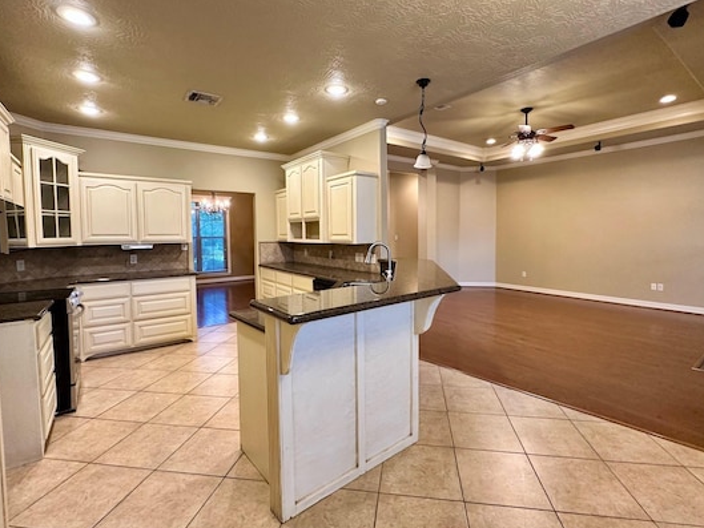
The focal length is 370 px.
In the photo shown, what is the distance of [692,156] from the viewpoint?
516cm

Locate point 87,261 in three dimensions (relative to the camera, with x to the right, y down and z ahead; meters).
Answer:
(-3.03, -0.04, 4.35)

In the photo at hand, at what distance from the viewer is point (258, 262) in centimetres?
576

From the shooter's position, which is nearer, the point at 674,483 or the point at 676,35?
the point at 674,483

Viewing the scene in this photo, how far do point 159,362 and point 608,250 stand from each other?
6.83 meters

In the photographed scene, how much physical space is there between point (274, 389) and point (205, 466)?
2.99 ft

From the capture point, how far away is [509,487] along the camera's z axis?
1991 mm

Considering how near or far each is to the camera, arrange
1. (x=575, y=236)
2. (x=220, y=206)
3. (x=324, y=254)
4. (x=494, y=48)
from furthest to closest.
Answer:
(x=220, y=206), (x=575, y=236), (x=324, y=254), (x=494, y=48)

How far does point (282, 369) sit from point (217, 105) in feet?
9.60

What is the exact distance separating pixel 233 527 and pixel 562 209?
7025mm

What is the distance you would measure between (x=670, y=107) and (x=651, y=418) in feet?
13.7

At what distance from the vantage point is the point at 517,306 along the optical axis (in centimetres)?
608

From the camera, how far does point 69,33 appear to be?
7.72 feet

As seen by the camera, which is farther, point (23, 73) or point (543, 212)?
point (543, 212)

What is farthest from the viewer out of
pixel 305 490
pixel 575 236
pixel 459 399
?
pixel 575 236

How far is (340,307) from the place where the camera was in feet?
5.49

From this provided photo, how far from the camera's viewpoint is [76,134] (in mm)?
4373

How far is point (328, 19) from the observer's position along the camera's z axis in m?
2.16

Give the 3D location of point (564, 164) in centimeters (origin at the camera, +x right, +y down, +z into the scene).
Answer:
(395, -186, 665)

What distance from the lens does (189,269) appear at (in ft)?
16.1

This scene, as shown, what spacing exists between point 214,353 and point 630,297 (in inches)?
250

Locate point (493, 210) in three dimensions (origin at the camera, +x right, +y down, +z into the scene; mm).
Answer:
(3084, -1173, 7917)

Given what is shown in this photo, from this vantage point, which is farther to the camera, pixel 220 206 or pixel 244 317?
pixel 220 206
